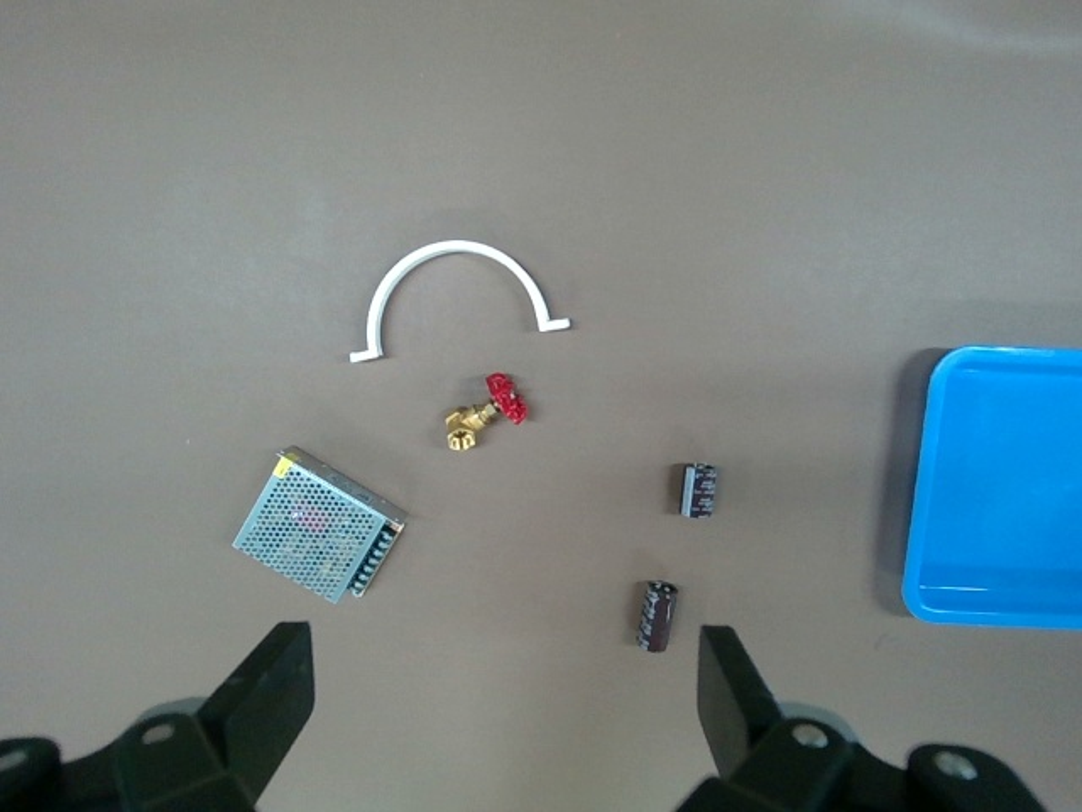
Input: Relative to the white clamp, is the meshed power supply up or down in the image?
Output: down
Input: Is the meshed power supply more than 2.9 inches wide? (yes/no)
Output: Yes.
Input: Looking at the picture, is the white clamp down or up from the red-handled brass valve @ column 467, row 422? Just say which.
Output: up
